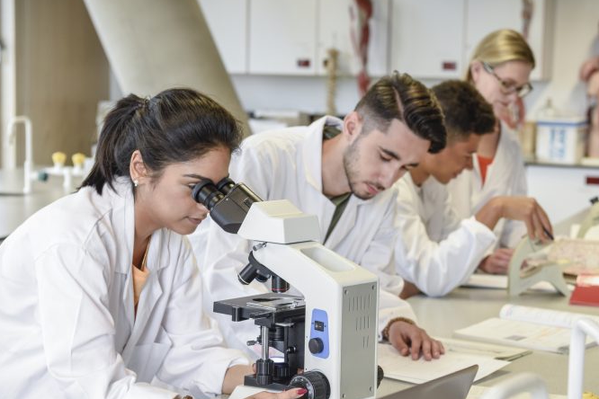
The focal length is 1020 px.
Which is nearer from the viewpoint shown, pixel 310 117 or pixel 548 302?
pixel 548 302

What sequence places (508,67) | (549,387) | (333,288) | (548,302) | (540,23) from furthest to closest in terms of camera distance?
(540,23) > (508,67) > (548,302) > (549,387) > (333,288)

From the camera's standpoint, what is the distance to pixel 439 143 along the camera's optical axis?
100 inches

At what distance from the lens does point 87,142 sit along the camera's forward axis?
315 inches

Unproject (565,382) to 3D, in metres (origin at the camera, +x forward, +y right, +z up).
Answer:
(2.16, 0.56, -0.39)

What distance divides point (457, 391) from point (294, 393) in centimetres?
32

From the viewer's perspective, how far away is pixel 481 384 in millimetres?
2091

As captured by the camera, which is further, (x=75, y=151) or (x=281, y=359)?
(x=75, y=151)

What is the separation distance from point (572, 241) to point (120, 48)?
284 cm

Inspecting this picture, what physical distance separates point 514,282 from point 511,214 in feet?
1.01

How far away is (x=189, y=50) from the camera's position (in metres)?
5.53

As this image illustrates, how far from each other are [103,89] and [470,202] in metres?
4.90

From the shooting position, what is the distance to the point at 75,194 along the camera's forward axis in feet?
6.24

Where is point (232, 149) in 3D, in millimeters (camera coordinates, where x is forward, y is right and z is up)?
(1919, -126, 93)

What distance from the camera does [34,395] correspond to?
1868 millimetres

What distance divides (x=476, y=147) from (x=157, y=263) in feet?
5.34

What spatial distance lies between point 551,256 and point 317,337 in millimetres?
2215

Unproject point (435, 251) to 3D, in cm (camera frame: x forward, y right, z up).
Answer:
(314, 42, -16)

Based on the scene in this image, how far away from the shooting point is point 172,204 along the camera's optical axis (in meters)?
1.86

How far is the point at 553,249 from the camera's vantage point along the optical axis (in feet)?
12.2

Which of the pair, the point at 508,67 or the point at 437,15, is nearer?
the point at 508,67

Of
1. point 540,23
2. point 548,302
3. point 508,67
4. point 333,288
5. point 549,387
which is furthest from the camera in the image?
point 540,23

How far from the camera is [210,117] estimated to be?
1.86 m
